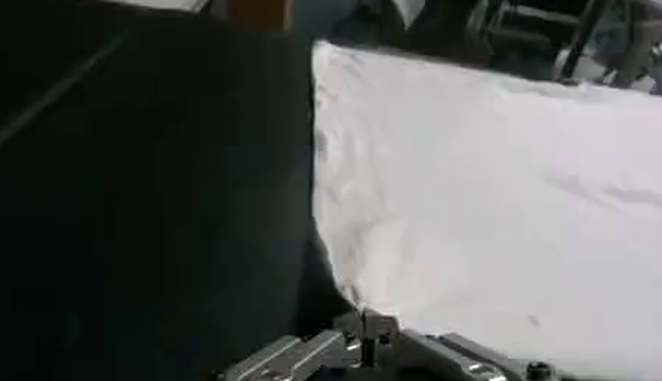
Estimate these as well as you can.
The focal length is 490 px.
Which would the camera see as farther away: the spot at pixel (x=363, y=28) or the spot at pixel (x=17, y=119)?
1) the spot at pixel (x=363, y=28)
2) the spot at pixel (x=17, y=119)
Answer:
1) the spot at pixel (x=363, y=28)
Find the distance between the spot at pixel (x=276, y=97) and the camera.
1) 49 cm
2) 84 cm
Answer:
1) 49 cm
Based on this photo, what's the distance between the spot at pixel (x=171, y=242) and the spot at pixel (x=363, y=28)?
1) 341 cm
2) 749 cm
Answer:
1) 341 cm
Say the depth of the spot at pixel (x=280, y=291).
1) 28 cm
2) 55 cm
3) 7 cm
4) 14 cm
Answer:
1) 28 cm
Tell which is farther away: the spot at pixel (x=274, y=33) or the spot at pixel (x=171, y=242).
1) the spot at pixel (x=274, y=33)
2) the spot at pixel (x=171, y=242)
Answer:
1) the spot at pixel (x=274, y=33)
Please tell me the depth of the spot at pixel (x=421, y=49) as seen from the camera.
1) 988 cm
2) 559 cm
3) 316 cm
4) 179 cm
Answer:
4) 179 cm
